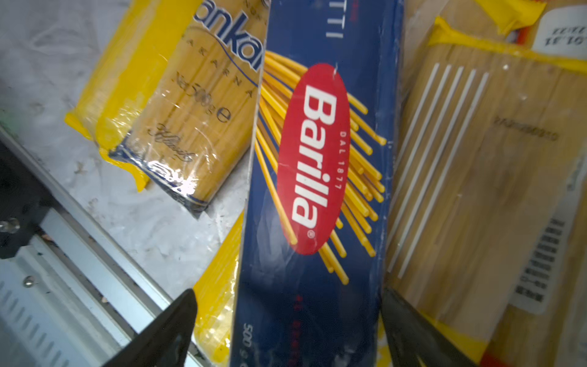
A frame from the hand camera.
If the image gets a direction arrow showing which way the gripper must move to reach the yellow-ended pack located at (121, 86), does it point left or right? left
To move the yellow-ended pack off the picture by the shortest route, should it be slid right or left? left
